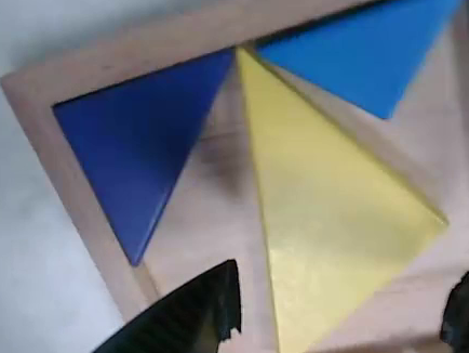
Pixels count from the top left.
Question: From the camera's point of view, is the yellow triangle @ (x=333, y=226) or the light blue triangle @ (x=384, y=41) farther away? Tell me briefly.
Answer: It's the yellow triangle.

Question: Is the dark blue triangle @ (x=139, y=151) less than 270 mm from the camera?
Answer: Yes.

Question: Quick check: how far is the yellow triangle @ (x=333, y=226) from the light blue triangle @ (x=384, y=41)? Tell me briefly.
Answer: Best guess: 53 mm.

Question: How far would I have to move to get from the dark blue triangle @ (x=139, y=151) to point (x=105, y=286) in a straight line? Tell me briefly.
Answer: Best guess: 51 mm.

